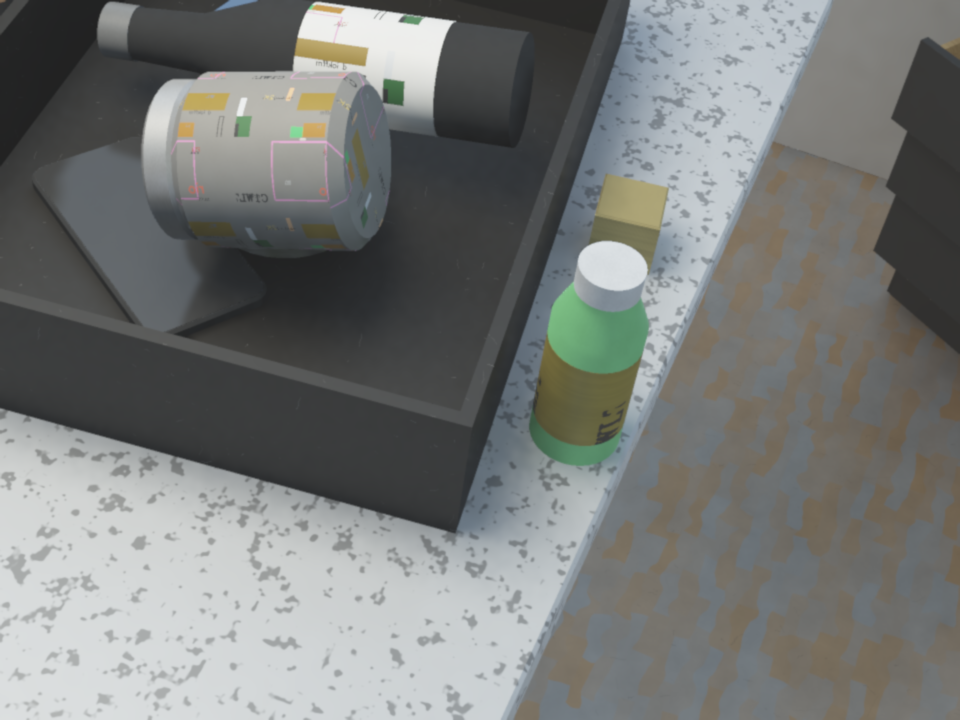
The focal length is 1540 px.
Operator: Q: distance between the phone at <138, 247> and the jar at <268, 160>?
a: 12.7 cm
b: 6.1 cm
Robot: a
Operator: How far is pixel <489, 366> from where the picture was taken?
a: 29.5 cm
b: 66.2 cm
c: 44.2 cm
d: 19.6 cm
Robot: b
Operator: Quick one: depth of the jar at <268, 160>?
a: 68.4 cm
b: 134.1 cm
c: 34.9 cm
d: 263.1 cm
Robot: a
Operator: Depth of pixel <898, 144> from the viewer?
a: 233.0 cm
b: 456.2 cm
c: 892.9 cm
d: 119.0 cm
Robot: a
